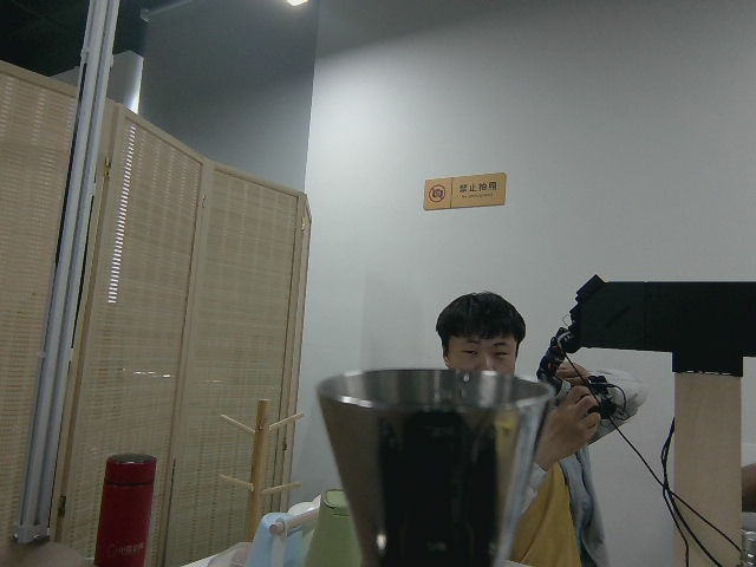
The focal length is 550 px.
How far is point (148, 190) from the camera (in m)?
1.47
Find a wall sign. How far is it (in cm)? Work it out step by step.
Pixel: (484, 189)
Endpoints: (424, 194), (505, 188)
Apparent size = √((505 - 424)² + (194 - 188)²) = 81 px
Actual size ≈ 38.4 cm
Depth = focal length × actual size / apparent size = 550 × 38.4 / 81 = 260.7 cm
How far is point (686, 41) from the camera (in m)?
2.18
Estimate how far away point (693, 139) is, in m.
2.12
